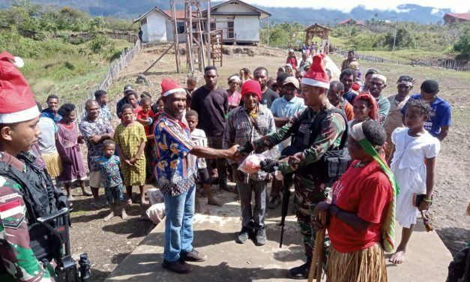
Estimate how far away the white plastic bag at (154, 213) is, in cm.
466.4
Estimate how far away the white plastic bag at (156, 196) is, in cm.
508.6
